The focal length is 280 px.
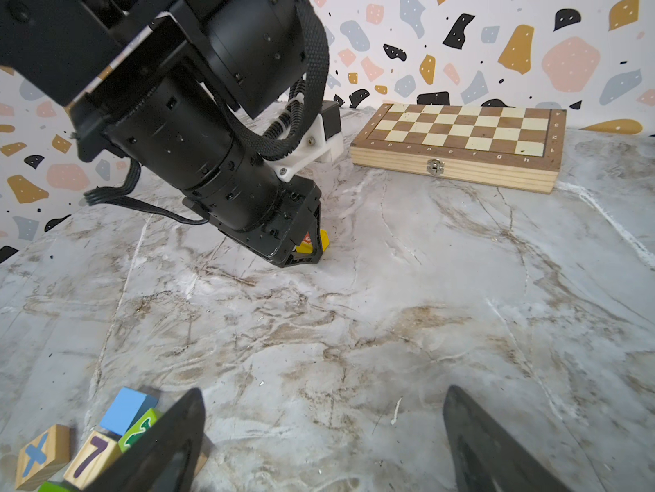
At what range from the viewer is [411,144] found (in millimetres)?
355

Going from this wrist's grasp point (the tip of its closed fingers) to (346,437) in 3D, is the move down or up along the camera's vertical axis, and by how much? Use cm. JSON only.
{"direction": "down", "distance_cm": 7.7}

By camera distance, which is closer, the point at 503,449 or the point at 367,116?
the point at 503,449

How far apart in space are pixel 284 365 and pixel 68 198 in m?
0.595

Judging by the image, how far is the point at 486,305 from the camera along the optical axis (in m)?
0.237

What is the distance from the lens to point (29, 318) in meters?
0.342

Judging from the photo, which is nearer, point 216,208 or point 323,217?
point 216,208

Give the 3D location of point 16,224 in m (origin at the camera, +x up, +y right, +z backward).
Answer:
(0.037, -0.568, -0.494)

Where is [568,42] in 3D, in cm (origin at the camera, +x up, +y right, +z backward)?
(23.5, 29.8, -34.1)

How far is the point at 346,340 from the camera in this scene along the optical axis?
0.793ft

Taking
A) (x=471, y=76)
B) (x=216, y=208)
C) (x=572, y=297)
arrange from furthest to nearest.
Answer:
(x=471, y=76) > (x=572, y=297) > (x=216, y=208)

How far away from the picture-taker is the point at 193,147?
0.153 metres

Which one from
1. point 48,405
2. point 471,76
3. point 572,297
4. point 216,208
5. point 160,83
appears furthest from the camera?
point 471,76

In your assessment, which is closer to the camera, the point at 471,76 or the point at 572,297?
the point at 572,297

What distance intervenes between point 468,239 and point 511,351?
10.9 centimetres

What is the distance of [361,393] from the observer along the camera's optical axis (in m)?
0.213

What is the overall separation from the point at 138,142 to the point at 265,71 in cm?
7.5

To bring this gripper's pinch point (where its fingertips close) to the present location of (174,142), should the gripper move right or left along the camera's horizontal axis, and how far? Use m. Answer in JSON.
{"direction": "left", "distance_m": 0.082}

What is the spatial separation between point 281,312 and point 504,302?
201mm

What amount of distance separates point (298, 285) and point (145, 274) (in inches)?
8.30

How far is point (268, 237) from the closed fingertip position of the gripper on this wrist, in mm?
132

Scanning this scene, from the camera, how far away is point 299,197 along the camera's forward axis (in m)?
0.212

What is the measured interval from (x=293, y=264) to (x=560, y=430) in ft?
0.707

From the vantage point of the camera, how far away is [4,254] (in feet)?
1.614

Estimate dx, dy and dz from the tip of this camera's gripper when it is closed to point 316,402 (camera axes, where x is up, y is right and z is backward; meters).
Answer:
(-0.064, -0.009, -0.119)

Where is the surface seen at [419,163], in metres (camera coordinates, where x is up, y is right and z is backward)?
(0.098, 0.117, -0.351)

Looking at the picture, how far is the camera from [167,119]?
139 millimetres
